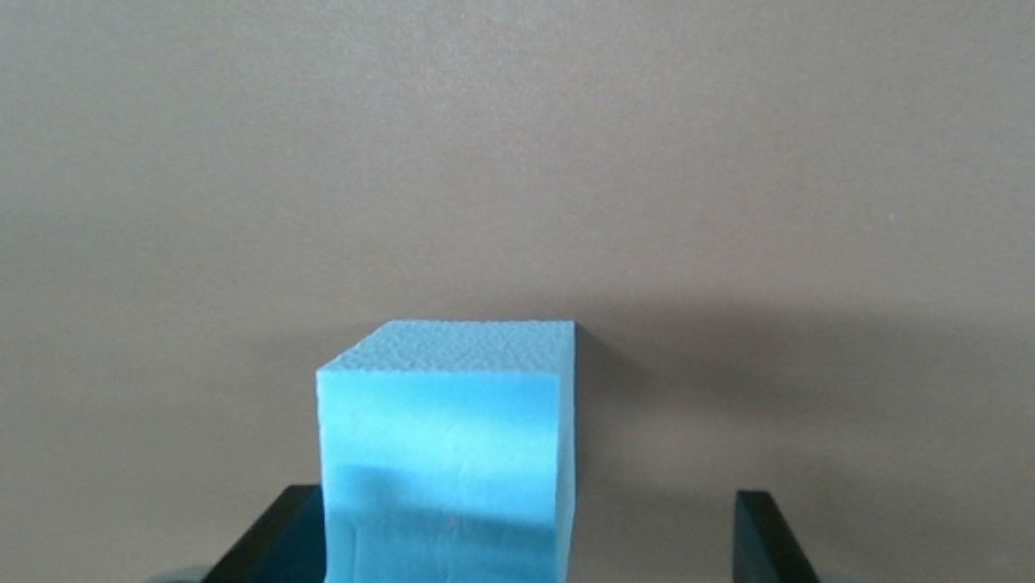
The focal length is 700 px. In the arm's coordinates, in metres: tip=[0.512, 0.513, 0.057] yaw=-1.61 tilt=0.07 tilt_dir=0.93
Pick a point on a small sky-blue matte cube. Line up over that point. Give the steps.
Small sky-blue matte cube: at (451, 473)
Spot straight below the gripper: (535, 504)
Error right in the image ~ -0.017 m
Error up in the image ~ 0.010 m
Image right, in the arm's axes = (cos(yaw), sin(yaw)) = (cos(-1.61), sin(-1.61)) = (-0.039, -0.999)
Image up, in the arm's axes = (-sin(yaw), cos(yaw)) = (0.999, -0.039)
Move = error right * image right + error up * image up = -0.017 * (-0.039, -0.999) + 0.010 * (0.999, -0.039) = (0.011, 0.017) m
Goal = tip + move = (0.512, 0.513) + (0.011, 0.017) = (0.523, 0.530) m
Distance to move = sqrt(0.011**2 + 0.017**2) = 0.02025 m
Lined up already (within 0.02 m)? 0.02025 >= 0.02, so no
